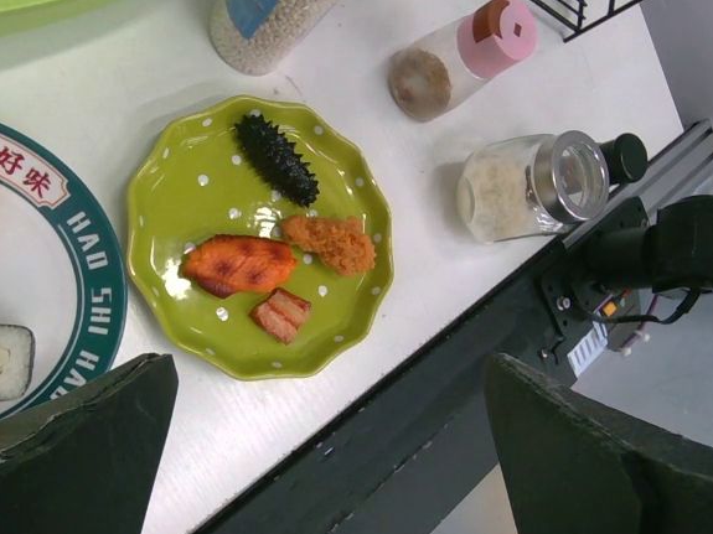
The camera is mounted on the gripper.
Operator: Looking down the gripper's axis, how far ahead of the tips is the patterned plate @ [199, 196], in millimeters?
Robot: Counting only the direction the gripper points, the patterned plate @ [199, 196] is ahead of the jaw tips by 202 mm.
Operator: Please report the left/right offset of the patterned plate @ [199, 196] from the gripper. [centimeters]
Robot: Lining my fingers up with the patterned plate @ [199, 196] takes a sideways move of 8.9 cm left.
